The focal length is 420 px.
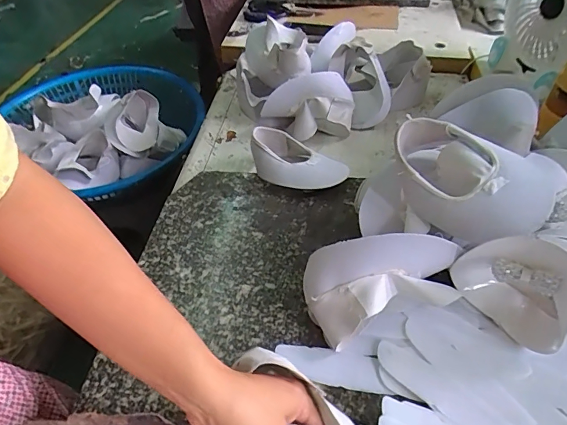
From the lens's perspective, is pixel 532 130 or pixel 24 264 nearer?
pixel 24 264

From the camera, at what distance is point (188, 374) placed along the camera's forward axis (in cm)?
27.5

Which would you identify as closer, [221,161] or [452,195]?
[452,195]

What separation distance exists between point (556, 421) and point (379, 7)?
3.275 ft

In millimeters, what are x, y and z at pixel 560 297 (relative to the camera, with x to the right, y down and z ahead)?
(252, 77, 386)

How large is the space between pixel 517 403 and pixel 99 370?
1.334 ft

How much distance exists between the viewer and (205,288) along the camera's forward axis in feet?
1.626

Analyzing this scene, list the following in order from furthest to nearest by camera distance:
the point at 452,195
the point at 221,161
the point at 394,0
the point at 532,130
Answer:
the point at 394,0 > the point at 221,161 > the point at 532,130 > the point at 452,195

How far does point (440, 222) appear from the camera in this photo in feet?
1.461

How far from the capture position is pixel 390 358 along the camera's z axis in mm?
425

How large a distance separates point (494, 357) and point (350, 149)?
0.401m

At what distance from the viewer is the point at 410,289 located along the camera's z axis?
42.1cm

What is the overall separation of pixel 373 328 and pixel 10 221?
0.343 meters

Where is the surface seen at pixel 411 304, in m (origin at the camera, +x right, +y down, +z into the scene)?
(0.139, 0.100, 0.458)

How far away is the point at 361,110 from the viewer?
2.483 feet

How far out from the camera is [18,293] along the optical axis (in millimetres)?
1214

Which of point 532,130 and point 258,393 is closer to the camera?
point 258,393

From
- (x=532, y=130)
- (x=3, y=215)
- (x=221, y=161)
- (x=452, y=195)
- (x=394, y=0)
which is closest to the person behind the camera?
(x=3, y=215)

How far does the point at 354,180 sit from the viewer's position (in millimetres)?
623

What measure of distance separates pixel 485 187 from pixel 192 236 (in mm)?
352

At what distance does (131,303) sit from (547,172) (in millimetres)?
406

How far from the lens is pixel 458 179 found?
437mm

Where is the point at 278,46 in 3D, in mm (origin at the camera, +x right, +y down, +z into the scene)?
(-9, -293, 741)
